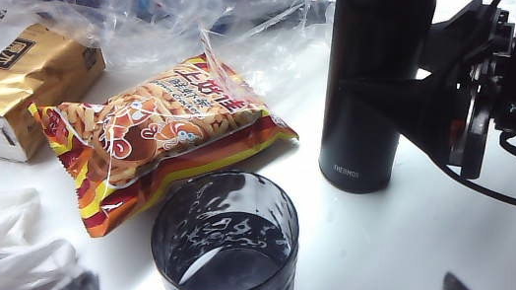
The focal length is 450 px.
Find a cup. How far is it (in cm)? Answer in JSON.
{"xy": [224, 240], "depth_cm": 29.2}
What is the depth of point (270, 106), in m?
0.449
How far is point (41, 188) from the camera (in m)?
0.363
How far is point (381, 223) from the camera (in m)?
0.353
